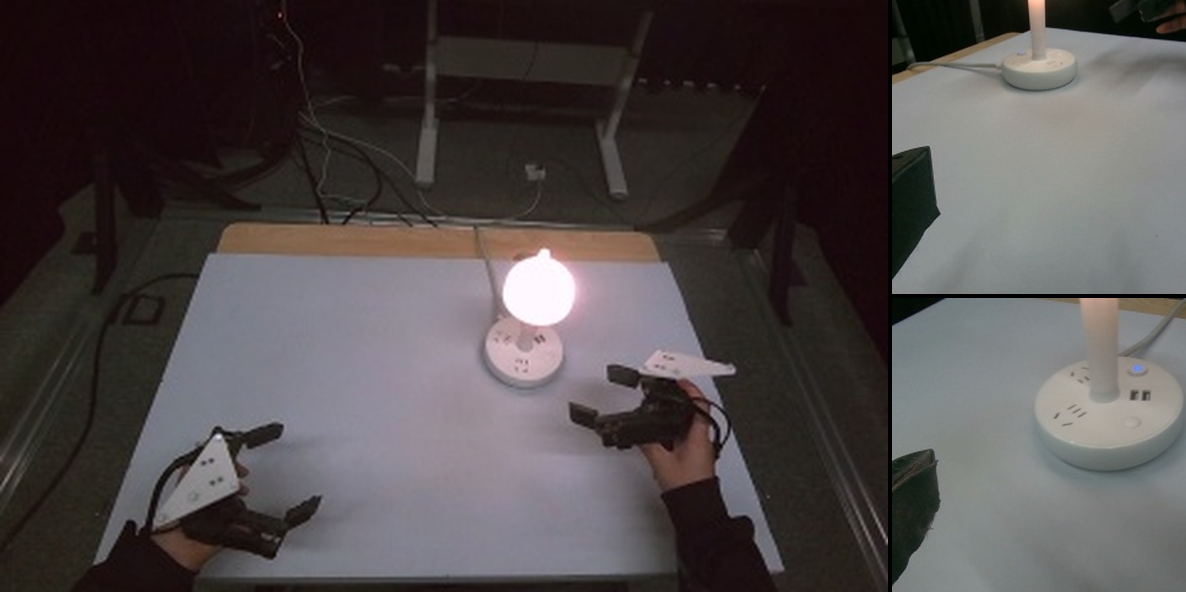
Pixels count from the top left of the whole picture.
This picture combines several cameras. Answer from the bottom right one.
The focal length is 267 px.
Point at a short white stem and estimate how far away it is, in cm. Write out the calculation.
Location: (1101, 347)
Edge pixels: (1087, 350), (1116, 350)
Apparent span = 1116 - 1087 = 29 px
True span ~ 2.0 cm
Depth = focal length * true span / apparent span = 267 * 2.0 / 29 = 18.4 cm
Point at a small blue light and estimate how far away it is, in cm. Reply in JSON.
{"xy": [1136, 369], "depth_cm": 22.3}
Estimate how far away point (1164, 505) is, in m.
0.172
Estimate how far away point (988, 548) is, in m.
0.176
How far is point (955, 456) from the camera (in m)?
0.242
